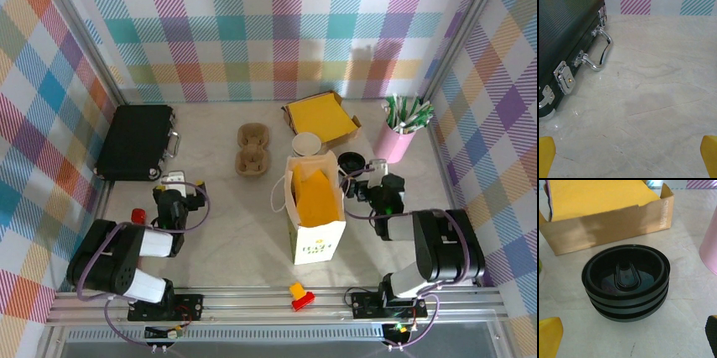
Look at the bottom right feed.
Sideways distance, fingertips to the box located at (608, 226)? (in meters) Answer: That's 0.038 meters to the left.
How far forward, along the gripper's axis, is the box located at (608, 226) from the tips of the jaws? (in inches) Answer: 6.3 inches forward.
